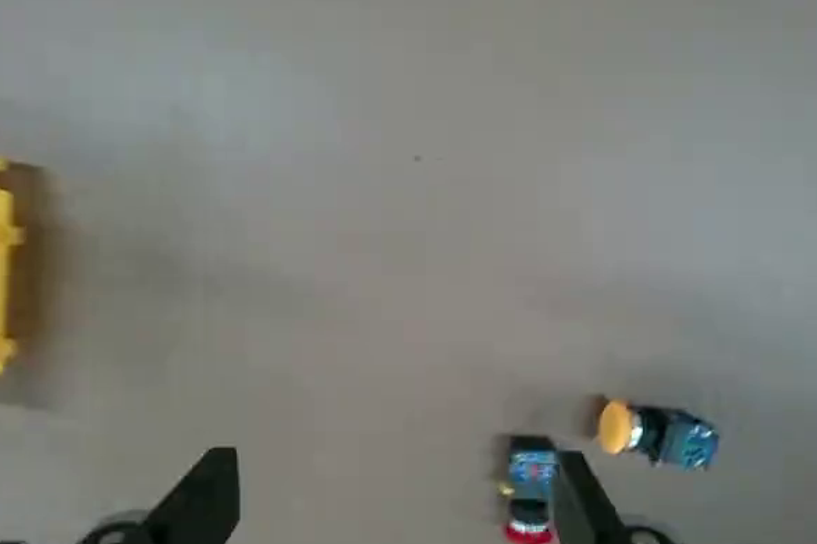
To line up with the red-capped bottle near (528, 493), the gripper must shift right.
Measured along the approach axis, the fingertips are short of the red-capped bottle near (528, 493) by 0.24 m.
